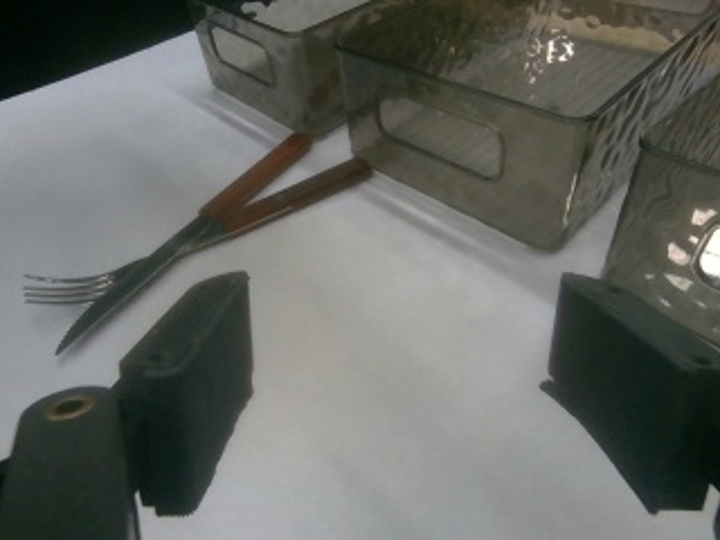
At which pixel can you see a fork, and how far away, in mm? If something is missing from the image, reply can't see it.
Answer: (70, 289), 264 mm
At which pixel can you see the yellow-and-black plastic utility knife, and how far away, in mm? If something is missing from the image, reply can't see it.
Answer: can't see it
